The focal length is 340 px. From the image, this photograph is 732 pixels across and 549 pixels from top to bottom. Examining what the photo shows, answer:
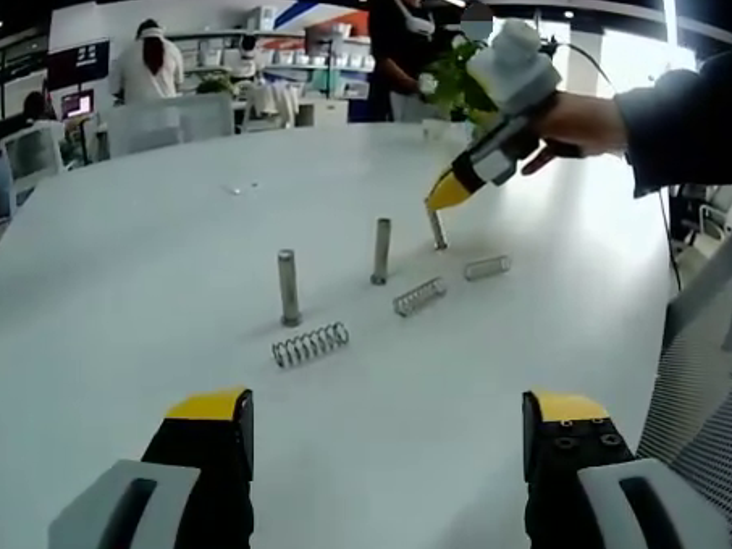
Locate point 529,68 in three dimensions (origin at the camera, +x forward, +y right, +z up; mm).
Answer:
(220, 136, 168)

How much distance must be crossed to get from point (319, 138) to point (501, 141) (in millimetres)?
826

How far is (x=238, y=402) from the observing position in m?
0.10

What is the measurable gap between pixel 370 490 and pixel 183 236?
1.133ft

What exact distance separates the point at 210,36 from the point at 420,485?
427.4cm

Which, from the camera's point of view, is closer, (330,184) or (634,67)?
(330,184)

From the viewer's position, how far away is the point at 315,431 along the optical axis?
17.4cm

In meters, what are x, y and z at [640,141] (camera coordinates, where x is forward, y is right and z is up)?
(0.207, 0.239, 0.109)

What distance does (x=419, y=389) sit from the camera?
20.6 centimetres

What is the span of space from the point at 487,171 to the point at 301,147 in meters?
0.68

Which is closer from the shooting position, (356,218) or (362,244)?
(362,244)

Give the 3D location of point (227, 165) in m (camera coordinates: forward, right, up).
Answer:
(0.673, -0.306, 0.234)

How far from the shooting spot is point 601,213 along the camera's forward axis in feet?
1.79

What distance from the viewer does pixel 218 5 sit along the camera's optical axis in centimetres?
281.5

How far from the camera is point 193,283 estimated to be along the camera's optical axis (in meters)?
0.28

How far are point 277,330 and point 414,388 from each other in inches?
4.25

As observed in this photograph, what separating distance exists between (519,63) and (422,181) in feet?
1.27

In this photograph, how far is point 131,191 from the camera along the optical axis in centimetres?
51.5

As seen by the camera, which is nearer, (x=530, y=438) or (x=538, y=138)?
(x=530, y=438)

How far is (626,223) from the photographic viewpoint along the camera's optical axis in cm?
51.7

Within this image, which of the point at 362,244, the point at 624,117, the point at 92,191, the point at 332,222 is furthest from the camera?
the point at 92,191

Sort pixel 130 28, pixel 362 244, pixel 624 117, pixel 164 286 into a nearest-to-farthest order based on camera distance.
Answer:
pixel 624 117
pixel 164 286
pixel 362 244
pixel 130 28

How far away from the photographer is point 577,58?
2.94 metres
